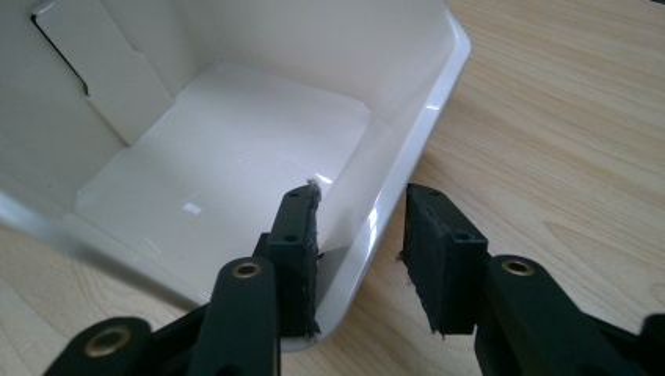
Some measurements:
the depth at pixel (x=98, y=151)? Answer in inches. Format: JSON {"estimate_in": 7.2}
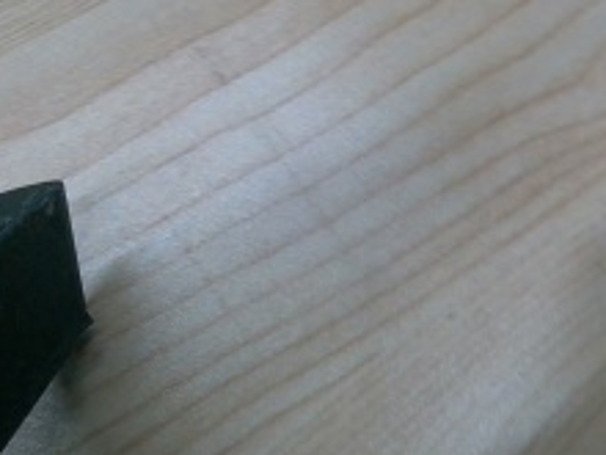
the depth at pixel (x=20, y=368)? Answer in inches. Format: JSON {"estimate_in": 2.9}
